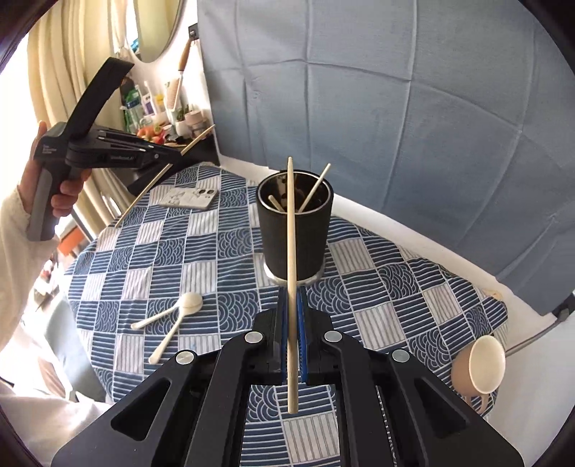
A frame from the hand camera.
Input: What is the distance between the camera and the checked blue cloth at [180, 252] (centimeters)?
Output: That's 42.9 cm.
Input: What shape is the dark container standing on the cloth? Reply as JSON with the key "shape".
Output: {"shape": "cylinder"}
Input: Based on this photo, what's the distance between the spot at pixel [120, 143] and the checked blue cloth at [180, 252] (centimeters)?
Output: I'd say 30.5 cm.
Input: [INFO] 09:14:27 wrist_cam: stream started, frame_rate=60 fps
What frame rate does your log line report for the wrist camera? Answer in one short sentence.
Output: The log reports a frame rate of 60 fps.
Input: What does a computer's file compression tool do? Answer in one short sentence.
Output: It makes files take up less storage space.
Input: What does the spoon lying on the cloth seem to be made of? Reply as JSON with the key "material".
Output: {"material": "wood"}
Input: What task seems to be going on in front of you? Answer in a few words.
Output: Putting utensils into a container
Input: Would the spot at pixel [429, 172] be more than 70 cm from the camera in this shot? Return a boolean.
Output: False
